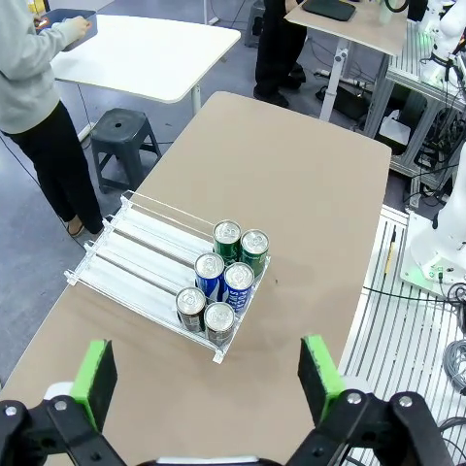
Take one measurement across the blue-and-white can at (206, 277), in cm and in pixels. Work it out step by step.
True span: about 4.5 cm
Edge pixels: (196, 277), (222, 277)
Apparent span = 222 - 196 = 26 px
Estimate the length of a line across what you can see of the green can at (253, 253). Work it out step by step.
True span: about 4.5 cm
Edge pixels: (242, 253), (267, 253)
Apparent span = 267 - 242 = 25 px
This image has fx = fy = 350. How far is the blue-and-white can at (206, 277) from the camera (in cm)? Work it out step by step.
Distance = focal length * true span / apparent span = 350 * 4.5 / 26 = 60.6 cm
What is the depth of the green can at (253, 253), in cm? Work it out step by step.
Distance = focal length * true span / apparent span = 350 * 4.5 / 25 = 63.0 cm
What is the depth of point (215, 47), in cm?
126.8
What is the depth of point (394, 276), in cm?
88.6
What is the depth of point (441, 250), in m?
0.798
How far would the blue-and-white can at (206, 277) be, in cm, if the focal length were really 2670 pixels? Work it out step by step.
Distance = focal length * true span / apparent span = 2670 * 4.5 / 26 = 462.1 cm
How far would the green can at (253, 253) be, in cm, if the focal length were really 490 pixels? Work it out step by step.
Distance = focal length * true span / apparent span = 490 * 4.5 / 25 = 88.2 cm
